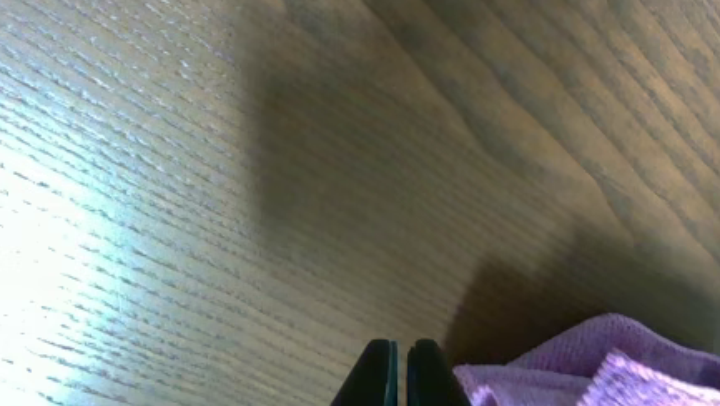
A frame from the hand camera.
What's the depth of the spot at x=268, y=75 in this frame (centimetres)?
About 15.5 cm.
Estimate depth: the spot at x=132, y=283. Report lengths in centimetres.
About 15.8 cm.
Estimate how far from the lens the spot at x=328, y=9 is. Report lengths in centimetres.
About 15.5 cm.
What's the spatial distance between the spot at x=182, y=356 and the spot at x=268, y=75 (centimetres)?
About 8.7 cm.
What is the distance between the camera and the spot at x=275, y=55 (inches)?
About 6.1 in.
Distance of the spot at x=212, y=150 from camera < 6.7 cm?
Nope.
